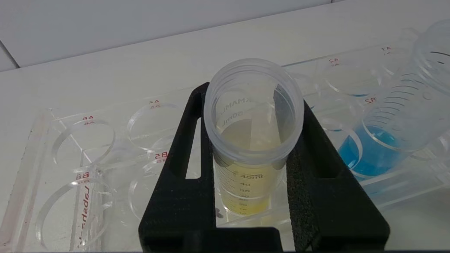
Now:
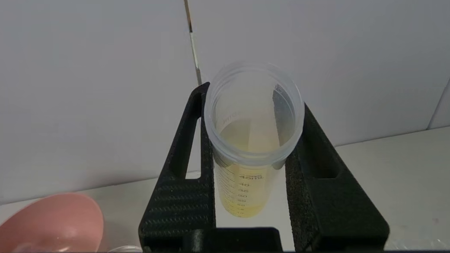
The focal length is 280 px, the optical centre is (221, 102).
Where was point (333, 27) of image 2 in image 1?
out of view
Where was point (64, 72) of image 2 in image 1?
out of view
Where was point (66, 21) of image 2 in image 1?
out of view
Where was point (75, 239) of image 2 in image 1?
out of view
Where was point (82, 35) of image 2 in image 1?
out of view
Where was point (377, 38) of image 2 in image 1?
out of view
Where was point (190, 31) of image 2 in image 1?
out of view
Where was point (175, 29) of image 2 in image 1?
out of view
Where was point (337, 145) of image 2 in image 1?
[218, 27]
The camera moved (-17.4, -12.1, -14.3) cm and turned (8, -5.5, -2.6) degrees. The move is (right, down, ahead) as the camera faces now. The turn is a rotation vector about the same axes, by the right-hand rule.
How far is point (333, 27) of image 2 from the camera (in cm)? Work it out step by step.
In image 1: out of view, so can't triangulate
Estimated depth: about 36.6 cm
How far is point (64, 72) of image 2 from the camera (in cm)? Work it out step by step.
In image 1: out of view, so can't triangulate
Estimated depth: about 35.3 cm
